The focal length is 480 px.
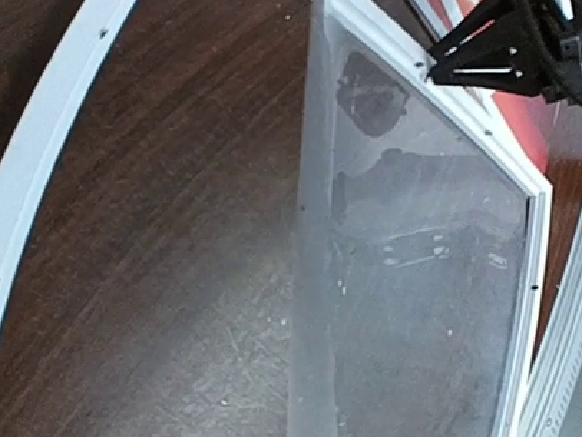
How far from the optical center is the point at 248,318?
0.795ft

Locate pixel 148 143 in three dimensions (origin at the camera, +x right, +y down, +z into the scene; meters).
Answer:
(-0.066, -0.035, 0.217)

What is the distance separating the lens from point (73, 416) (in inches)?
7.22

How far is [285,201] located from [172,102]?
0.08 metres

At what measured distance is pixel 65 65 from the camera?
0.18 metres

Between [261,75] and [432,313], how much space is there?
0.659 feet

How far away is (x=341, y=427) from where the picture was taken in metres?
0.27

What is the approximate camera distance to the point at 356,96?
30.0cm

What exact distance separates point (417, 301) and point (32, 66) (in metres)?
0.27

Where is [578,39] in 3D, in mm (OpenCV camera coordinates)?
(174, -114, 248)

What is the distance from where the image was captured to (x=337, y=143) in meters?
0.29

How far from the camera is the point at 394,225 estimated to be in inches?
12.30

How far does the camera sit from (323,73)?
0.28 m

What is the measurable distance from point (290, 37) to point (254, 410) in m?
0.21

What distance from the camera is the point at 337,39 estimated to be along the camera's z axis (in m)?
0.29

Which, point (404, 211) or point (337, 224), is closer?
point (337, 224)

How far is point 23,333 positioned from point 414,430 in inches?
10.27

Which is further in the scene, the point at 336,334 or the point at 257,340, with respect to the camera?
the point at 336,334

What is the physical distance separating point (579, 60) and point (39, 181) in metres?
0.31

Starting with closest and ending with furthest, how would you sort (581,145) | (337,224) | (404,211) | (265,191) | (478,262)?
1. (265,191)
2. (337,224)
3. (404,211)
4. (478,262)
5. (581,145)

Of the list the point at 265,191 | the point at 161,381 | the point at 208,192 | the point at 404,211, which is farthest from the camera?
the point at 404,211

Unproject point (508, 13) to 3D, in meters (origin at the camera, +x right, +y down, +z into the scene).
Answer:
(0.140, -0.138, 0.278)

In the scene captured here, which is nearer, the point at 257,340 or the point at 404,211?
the point at 257,340
